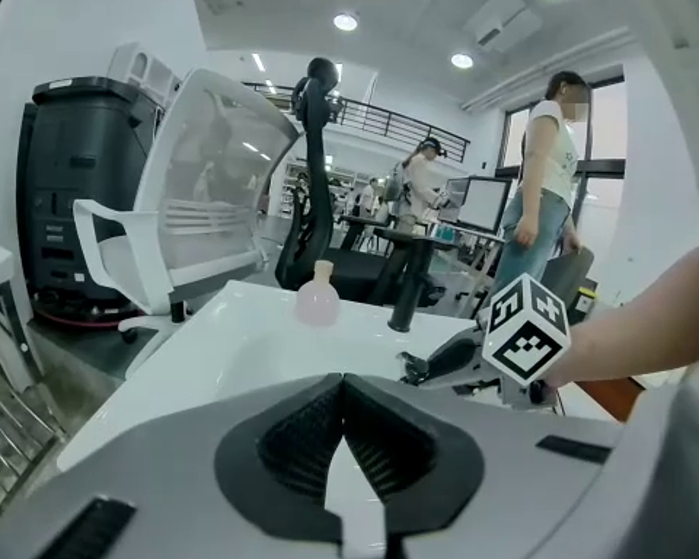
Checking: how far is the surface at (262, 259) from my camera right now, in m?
About 0.787 metres.
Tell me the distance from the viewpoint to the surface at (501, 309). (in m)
0.215 metres, roughly.
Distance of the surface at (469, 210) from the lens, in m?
It's 1.730 metres away.
